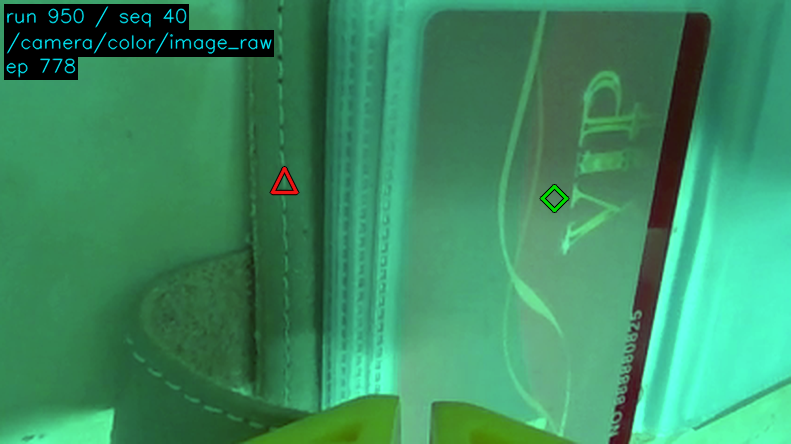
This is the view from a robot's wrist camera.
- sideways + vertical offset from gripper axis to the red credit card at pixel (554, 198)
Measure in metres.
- 0.021 meters right, 0.017 meters up
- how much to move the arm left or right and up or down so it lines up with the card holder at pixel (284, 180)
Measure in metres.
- 0.018 meters left, 0.027 meters up
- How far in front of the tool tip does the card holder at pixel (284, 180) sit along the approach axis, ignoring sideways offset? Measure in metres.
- about 0.019 meters
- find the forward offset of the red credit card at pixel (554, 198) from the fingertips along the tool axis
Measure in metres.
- about 0.032 meters
